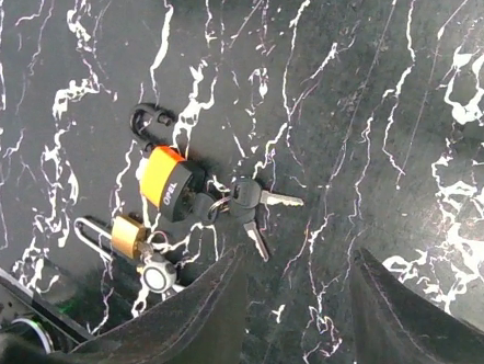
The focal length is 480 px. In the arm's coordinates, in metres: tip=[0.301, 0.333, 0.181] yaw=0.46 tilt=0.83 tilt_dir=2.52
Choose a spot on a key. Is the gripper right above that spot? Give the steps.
Key: at (249, 193)
Spot straight below the gripper: (418, 188)
Error right in the picture ≈ -0.118 m
Error up in the picture ≈ -0.009 m
Picture right, in the arm's axes = (cos(yaw), sin(yaw)) = (cos(0.46), sin(0.46)) = (0.896, 0.444)
Picture up, in the arm's axes = (-sin(yaw), cos(yaw)) = (-0.444, 0.896)
Move = error right × picture right + error up × picture up = -0.118 × (0.896, 0.444) + (-0.009) × (-0.444, 0.896) = (-0.102, -0.060) m
Goal = tip + move = (0.301, 0.333) + (-0.102, -0.060) = (0.199, 0.273) m
Length of the move = √((-0.102)² + (-0.060)²) = 0.118 m
Lined up (within 0.02 m)? 0.118 ≥ 0.02, so no
